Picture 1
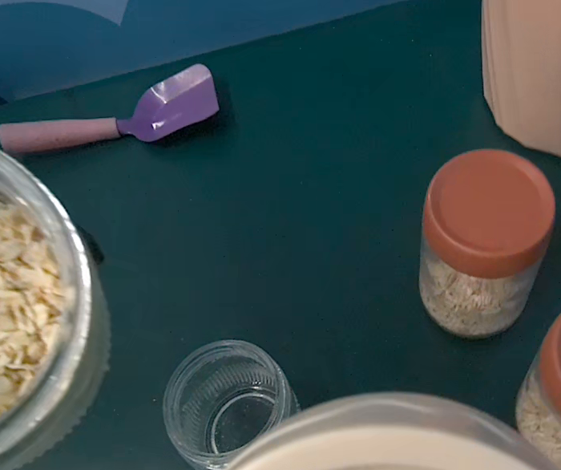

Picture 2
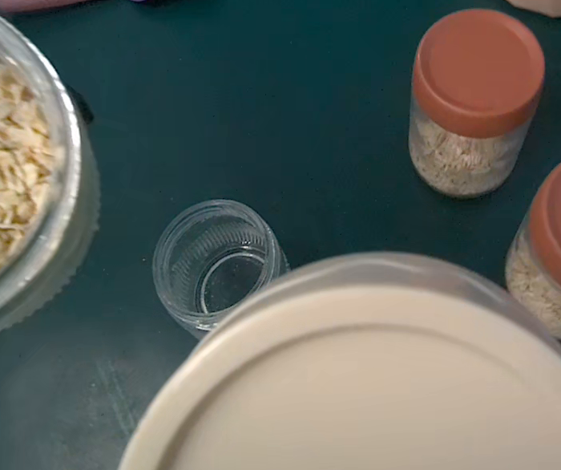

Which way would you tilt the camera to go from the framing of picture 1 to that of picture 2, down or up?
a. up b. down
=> b.
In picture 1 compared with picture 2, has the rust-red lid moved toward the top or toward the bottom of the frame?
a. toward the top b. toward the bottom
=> b.
